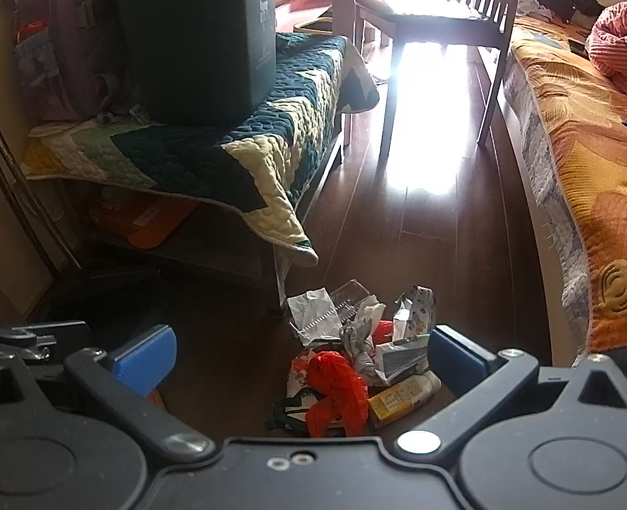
estimated depth of the spot at pixel (581, 120):
571 millimetres
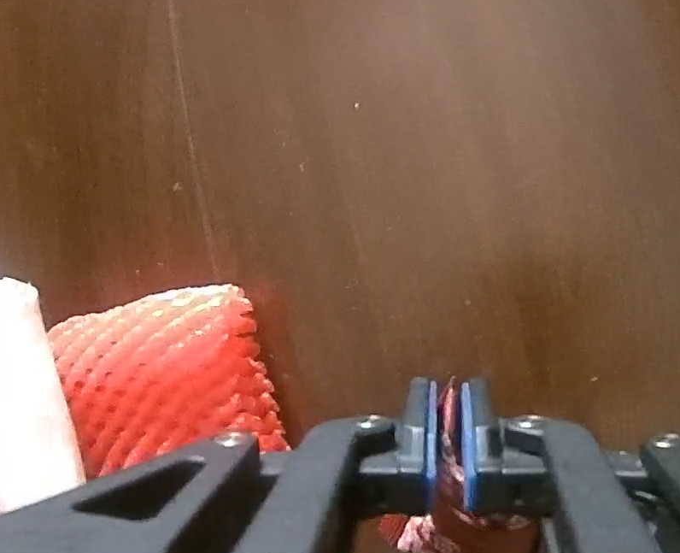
estimated depth of the spot at pixel (502, 247):
194 millimetres
